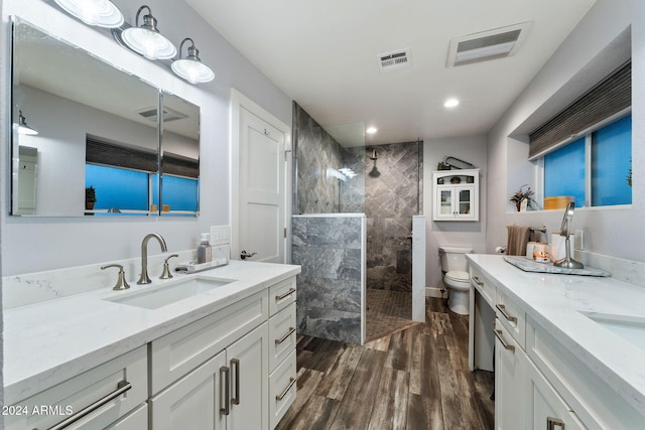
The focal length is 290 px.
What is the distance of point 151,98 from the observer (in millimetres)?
1399

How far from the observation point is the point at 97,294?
111cm

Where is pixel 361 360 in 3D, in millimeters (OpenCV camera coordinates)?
(305, 1141, 2252)

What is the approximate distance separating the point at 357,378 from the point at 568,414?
1394 mm

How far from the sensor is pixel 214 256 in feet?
5.73

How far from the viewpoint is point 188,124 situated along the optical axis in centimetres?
158

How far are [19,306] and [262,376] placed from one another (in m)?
0.94

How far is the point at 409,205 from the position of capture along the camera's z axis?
13.3 ft

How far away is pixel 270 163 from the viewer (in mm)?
2381

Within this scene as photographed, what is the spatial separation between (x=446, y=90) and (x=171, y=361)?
2712 mm

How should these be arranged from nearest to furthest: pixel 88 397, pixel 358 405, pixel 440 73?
pixel 88 397, pixel 358 405, pixel 440 73

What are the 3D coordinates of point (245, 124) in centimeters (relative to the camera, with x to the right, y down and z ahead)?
(-55, -65, 206)

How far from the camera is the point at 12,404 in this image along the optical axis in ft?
1.98

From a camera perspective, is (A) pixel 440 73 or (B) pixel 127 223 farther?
(A) pixel 440 73

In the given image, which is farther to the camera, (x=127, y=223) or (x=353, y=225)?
(x=353, y=225)

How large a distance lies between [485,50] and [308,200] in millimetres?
1875

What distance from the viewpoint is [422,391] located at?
187 centimetres

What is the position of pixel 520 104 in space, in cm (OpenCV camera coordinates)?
(173, -97, 251)

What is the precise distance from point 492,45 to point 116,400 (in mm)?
2573

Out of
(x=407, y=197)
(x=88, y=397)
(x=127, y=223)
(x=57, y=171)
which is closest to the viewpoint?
(x=88, y=397)

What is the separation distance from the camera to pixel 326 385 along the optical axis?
1934 millimetres

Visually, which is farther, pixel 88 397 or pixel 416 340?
pixel 416 340

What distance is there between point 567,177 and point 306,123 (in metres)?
2.33
